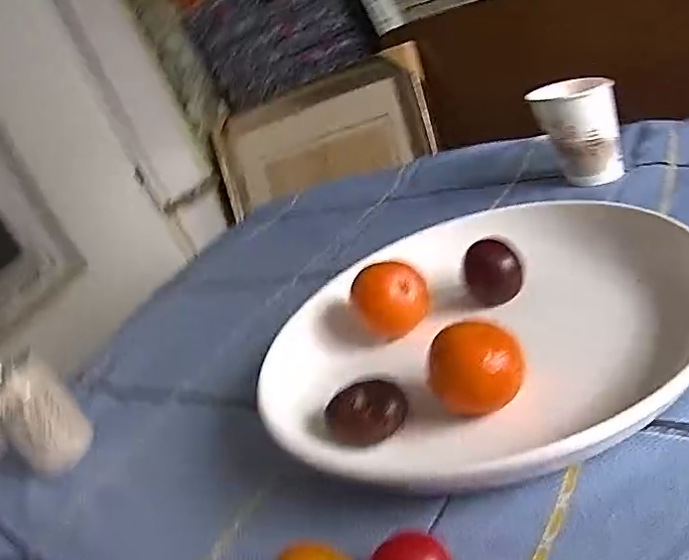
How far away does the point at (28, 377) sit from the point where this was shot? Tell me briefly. Close to 41.3 centimeters.
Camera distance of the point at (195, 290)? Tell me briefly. About 64.9 centimeters from the camera.
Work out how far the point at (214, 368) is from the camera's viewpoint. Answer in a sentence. I'd estimate 46.1 centimeters.
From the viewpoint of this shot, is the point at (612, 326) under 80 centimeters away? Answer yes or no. yes
